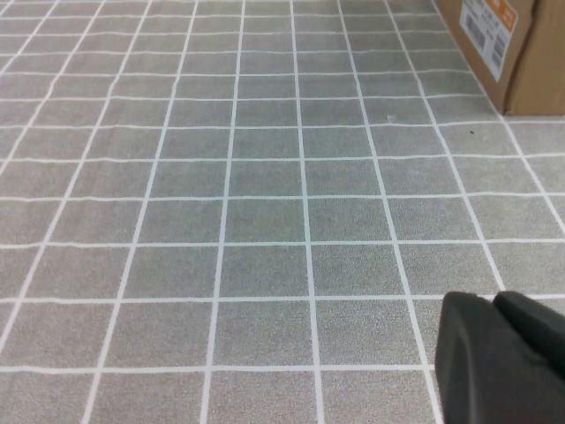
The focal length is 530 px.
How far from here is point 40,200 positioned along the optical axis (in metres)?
0.333

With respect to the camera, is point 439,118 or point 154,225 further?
point 439,118

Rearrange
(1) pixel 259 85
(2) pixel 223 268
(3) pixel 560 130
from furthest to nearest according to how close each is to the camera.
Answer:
1. (1) pixel 259 85
2. (3) pixel 560 130
3. (2) pixel 223 268

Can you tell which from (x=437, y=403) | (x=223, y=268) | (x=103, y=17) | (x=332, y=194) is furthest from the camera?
(x=103, y=17)

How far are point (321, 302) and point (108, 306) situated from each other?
0.108m

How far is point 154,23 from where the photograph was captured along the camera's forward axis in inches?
20.64

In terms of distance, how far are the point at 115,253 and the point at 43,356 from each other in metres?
0.068

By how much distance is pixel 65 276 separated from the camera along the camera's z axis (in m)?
0.288

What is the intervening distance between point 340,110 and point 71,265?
0.223 meters

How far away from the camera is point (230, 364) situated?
24.7cm

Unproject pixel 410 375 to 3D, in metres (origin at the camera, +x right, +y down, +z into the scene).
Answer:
(0.058, 0.068, 0.241)

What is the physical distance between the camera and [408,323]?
26.2 cm

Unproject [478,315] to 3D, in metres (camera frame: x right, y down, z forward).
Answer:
(0.036, 0.017, 0.097)

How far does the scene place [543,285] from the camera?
278 mm

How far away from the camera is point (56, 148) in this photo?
373mm

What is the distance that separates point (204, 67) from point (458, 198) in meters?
0.245

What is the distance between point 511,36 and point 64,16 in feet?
1.372

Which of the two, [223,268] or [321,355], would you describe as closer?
[321,355]

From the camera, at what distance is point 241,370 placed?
0.245 metres

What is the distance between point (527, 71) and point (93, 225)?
11.88 inches

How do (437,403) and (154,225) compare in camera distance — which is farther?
(154,225)

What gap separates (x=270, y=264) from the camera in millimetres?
292

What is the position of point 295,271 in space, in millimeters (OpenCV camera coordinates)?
(8, 26, 287)
